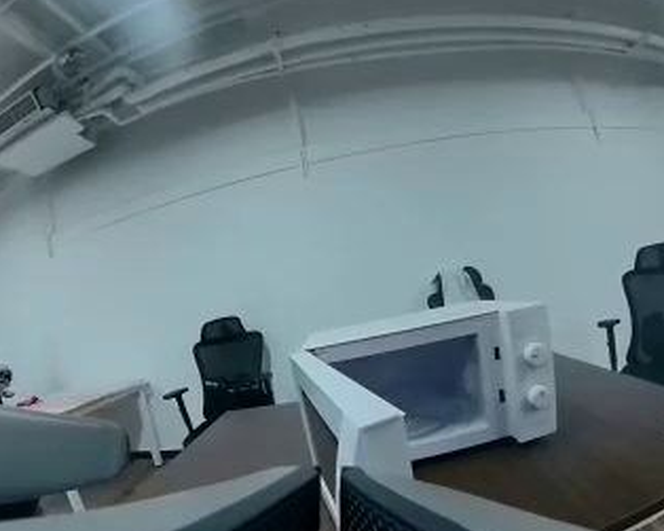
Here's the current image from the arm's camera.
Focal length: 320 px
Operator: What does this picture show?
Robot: A wide-angle view of a room with pale walls, where a white microwave with its door open sits on a dark table with black office chairs around it.
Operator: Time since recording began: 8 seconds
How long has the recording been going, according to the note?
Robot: 8 seconds
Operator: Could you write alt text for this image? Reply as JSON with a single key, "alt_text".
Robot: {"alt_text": "An open white microwave on a dark brown table in an office, with black chairs behind it and pipes along the ceiling."}
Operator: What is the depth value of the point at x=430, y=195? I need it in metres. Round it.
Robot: 2.3 meters
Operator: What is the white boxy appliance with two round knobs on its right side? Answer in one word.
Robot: Microwave
